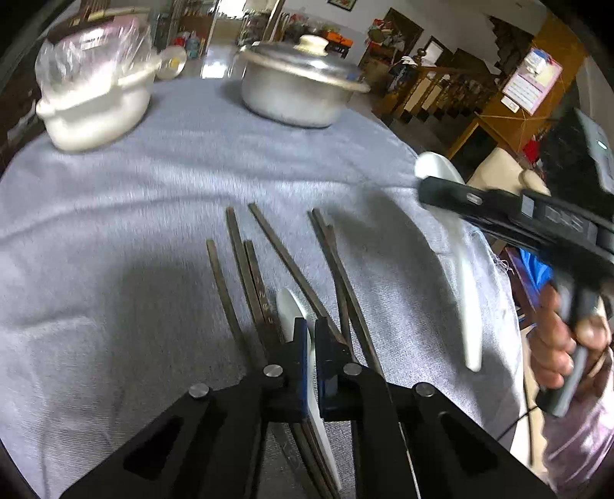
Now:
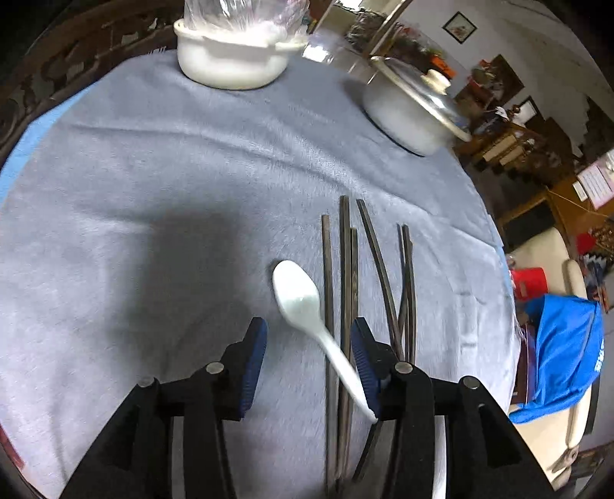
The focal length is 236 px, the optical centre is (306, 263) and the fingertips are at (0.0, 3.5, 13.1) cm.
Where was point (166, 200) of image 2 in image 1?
[59, 291]
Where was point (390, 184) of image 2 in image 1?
[288, 171]
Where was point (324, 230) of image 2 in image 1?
[211, 258]
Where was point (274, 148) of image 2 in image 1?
[145, 189]
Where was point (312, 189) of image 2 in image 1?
[192, 215]
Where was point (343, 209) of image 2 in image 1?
[230, 224]
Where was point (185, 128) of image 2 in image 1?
[61, 208]
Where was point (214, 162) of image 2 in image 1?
[88, 232]
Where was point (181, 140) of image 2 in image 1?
[56, 226]
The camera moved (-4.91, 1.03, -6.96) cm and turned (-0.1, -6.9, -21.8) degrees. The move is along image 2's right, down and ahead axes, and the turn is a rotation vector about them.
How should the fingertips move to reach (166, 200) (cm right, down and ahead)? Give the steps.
Same point in image 1: (59, 291)
Lens distortion: too large to triangulate
Depth ≈ 15.2 cm
Right of the camera ≈ -10.7 cm
Down from the camera ≈ -4.8 cm
Offset = (right, down, depth) − fingertips = (-10.7, -4.8, 15.2) − (0.0, 3.5, 13.1) = (-10.7, -8.3, 2.1) cm
Between the fingers? no
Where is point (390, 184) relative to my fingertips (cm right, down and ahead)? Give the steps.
Same point in image 1: (288, 171)
Lens distortion: too large to triangulate
Depth ≈ 27.3 cm
Right of the camera ≈ 10.5 cm
Down from the camera ≈ -10.0 cm
Offset = (right, down, depth) − fingertips = (10.5, -10.0, 27.3) − (0.0, 3.5, 13.1) = (10.5, -13.5, 14.2) cm
Between the fingers? no
